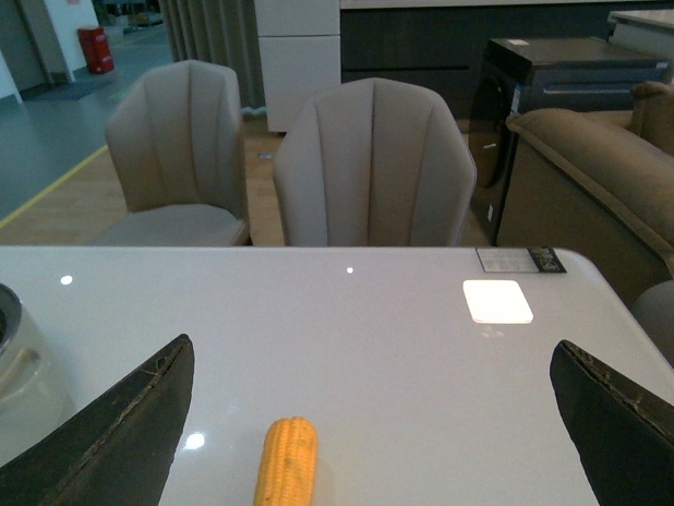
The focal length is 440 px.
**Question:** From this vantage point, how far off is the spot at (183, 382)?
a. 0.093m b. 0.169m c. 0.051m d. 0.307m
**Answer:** a

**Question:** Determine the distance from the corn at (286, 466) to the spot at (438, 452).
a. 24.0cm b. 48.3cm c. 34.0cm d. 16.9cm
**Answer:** d

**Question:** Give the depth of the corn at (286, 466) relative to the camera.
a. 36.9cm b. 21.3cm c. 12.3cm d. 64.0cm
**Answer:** a

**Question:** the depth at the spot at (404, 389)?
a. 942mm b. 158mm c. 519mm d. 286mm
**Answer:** c

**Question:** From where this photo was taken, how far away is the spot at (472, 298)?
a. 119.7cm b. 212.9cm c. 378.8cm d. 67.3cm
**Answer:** d

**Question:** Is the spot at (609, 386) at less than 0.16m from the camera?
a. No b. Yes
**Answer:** b

